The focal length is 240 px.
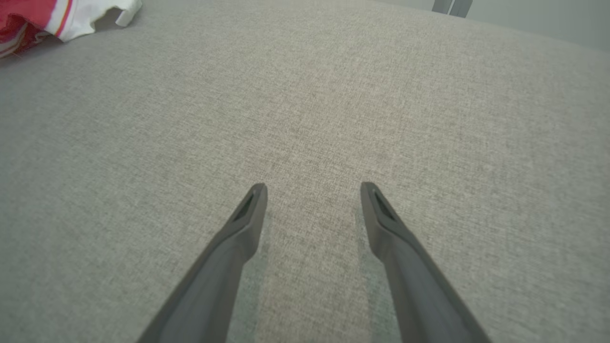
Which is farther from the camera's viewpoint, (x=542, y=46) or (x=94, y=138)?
(x=542, y=46)

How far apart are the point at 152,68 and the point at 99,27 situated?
13.9cm

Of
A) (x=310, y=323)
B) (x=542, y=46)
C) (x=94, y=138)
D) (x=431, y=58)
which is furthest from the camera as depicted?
(x=542, y=46)

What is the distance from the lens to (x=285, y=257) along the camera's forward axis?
109mm

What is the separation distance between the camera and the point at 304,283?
0.103 metres

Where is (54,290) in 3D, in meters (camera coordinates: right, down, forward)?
(-0.126, 0.060, 0.110)

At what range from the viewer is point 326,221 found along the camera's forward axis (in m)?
0.116

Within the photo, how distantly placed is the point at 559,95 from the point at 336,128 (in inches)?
6.75

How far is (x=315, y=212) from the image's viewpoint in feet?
0.388

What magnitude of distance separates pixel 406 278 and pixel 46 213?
0.191 m

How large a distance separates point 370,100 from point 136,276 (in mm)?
168

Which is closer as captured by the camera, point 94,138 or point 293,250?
point 293,250

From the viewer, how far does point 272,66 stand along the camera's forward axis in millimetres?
187

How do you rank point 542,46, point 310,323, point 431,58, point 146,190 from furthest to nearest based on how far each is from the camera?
point 542,46, point 431,58, point 146,190, point 310,323

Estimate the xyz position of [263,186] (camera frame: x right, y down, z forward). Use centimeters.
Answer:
(-1.8, 0.7, 10.2)

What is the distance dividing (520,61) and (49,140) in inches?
14.79

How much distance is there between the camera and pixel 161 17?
25.6 cm

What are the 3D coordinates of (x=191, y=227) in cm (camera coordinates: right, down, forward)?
(-5.7, 2.9, 11.9)

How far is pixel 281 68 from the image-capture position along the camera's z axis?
18.5 cm

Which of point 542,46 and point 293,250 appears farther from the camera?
point 542,46

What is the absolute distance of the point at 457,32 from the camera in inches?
9.00

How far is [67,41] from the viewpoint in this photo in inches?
9.39

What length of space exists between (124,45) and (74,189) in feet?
0.534
